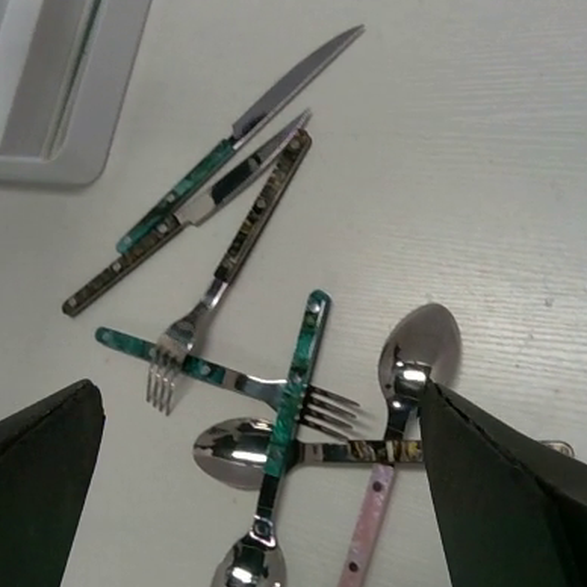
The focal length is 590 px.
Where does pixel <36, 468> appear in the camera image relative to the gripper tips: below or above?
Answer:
Below
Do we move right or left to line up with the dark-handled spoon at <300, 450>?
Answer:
Right
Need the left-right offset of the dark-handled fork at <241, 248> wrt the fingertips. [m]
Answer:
Left: 0.024 m
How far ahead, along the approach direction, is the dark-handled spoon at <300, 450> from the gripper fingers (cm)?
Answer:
8.7 cm
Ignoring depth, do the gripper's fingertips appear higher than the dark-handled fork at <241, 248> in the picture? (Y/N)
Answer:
N
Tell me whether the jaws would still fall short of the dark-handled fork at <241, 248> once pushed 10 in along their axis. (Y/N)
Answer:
N
